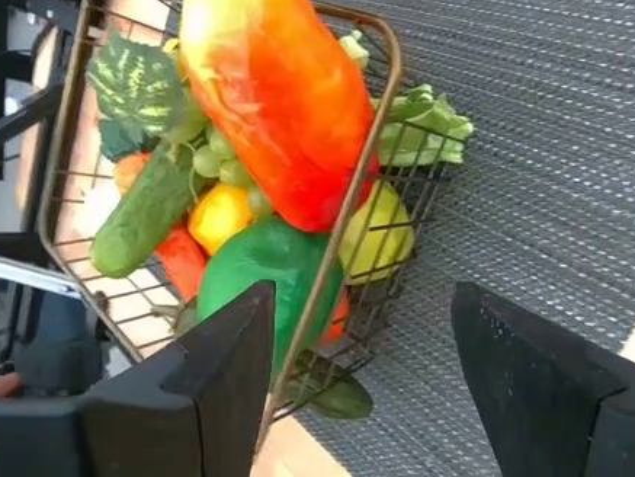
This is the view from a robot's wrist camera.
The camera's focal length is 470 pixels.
<question>Which side of the green pepper @ (275,253), right or left in the camera view, faces away from the cucumber @ (156,202)?</question>
<answer>right</answer>
<question>Which direction, left or right, should a viewer glance to move from the cucumber @ (156,202) over to the green pepper @ (275,253) in this picture?</question>
<answer>right</answer>
